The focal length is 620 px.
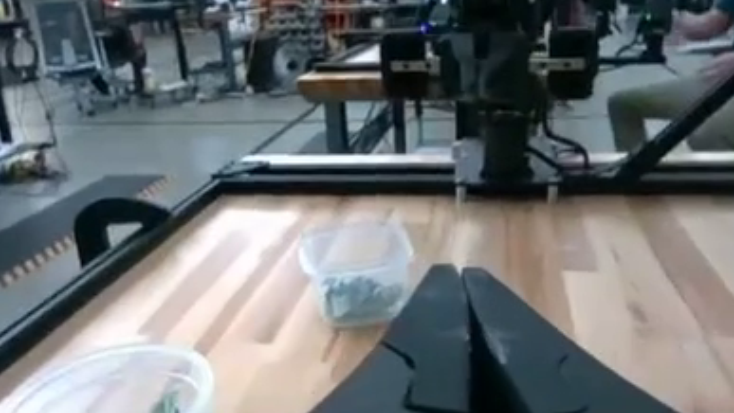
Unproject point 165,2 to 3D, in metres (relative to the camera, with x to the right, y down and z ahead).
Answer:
(-1.516, -1.549, 4.737)

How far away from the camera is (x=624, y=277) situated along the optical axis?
526mm

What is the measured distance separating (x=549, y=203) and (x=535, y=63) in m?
0.23

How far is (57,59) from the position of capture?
14.316ft

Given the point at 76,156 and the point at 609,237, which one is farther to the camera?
the point at 76,156

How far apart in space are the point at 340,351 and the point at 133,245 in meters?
0.30

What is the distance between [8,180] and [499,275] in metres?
3.99

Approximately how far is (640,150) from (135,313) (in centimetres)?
58.3

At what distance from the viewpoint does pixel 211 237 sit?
68.4cm

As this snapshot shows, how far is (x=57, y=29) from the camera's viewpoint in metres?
4.32

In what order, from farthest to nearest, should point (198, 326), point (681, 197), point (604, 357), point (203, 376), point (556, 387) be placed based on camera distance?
point (681, 197) → point (198, 326) → point (604, 357) → point (203, 376) → point (556, 387)

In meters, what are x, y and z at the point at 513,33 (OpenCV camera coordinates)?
(0.126, -0.150, 0.519)

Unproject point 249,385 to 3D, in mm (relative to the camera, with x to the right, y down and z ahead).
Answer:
(-78, 121, 422)

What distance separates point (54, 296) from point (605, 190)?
0.60m

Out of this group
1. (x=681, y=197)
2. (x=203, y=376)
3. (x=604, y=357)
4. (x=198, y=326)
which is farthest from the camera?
(x=681, y=197)

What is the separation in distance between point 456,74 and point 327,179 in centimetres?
32.3

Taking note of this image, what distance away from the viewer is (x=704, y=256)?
1.808 feet

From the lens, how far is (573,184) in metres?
0.73

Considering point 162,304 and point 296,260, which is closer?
point 162,304

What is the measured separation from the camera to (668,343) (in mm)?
428

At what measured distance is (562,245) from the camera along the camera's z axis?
601 mm

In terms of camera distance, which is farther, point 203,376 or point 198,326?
point 198,326

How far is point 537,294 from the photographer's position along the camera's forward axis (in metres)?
0.51
